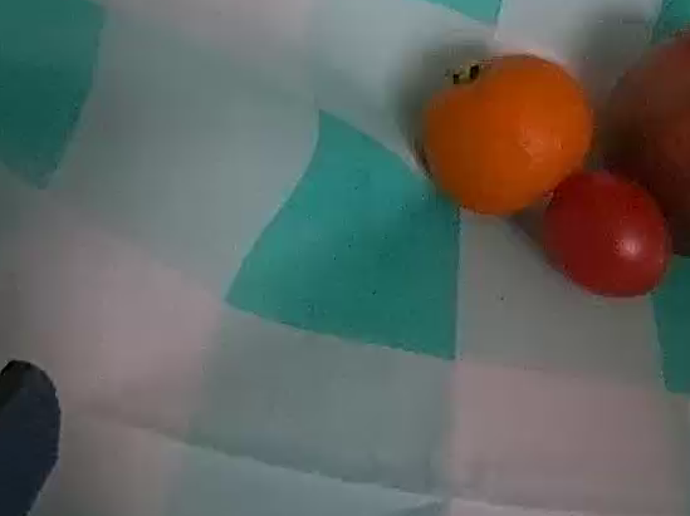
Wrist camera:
Give the pixel coordinates of the checked tablecloth.
<255, 28>

is the large orange over 0.09 meters wide
no

